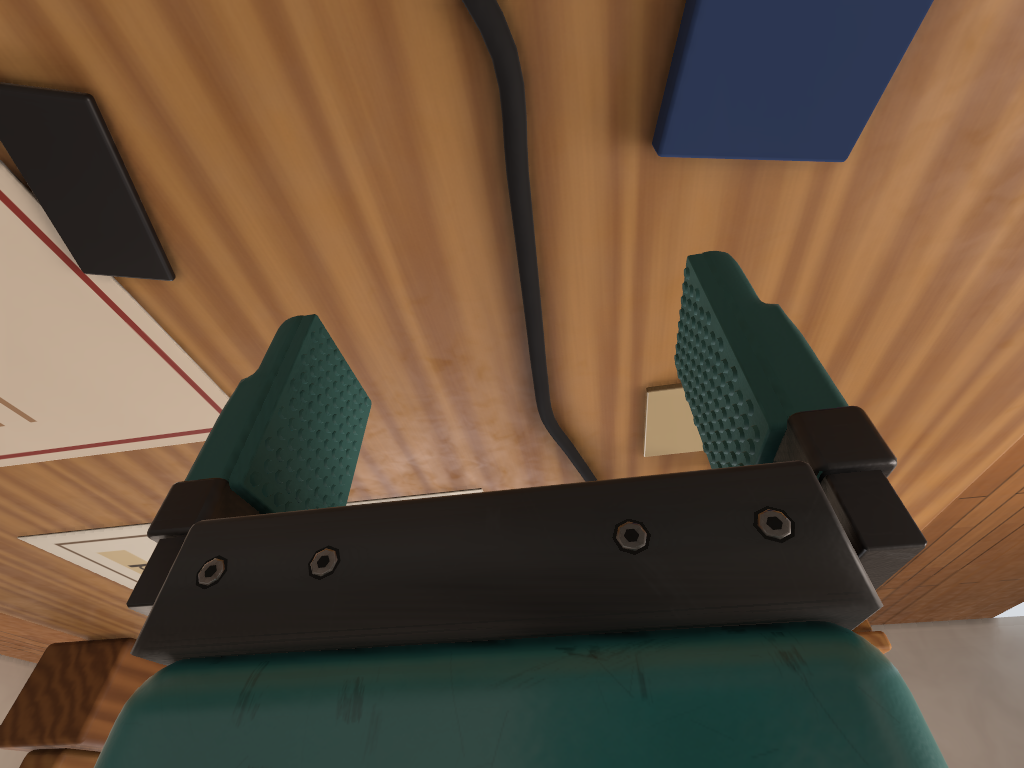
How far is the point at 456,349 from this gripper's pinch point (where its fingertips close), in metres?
0.339

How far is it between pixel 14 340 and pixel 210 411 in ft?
0.571

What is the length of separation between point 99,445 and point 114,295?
27.6 cm

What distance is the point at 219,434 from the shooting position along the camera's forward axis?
0.318ft

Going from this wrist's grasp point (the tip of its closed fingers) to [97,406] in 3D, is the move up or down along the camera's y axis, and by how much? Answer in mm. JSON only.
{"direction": "down", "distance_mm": 38}

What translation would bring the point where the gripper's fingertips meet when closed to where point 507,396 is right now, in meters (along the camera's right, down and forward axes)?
(-0.003, 0.027, 0.388)

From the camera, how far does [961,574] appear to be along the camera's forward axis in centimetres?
315.2

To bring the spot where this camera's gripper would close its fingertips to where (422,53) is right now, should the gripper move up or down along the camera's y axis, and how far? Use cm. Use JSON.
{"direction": "up", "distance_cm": 19.0}

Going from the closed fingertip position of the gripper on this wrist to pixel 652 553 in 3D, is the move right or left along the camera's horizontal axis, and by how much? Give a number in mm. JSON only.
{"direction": "right", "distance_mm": 20}

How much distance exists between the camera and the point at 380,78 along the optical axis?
292 millimetres

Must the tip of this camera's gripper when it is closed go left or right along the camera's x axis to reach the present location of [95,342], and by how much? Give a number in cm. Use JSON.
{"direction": "left", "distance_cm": 40.1}

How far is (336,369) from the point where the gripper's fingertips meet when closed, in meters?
0.048

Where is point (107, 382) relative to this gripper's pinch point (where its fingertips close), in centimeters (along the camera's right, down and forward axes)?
(-42.6, 1.1, 35.8)

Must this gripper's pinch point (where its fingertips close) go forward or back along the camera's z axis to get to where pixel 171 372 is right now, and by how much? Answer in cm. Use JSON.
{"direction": "forward", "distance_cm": 34.8}

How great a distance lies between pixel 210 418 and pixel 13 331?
180 mm

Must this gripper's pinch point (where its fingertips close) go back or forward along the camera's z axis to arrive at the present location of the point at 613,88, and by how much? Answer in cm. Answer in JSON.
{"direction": "forward", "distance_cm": 16.7}

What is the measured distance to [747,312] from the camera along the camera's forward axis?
3.67 inches

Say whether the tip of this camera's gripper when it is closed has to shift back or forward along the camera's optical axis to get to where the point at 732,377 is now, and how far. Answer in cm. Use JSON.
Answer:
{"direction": "back", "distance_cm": 4.2}

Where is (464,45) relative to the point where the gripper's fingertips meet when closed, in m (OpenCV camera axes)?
(-0.027, -0.193, 0.150)

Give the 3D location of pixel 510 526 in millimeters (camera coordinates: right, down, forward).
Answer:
(0, 20, 65)
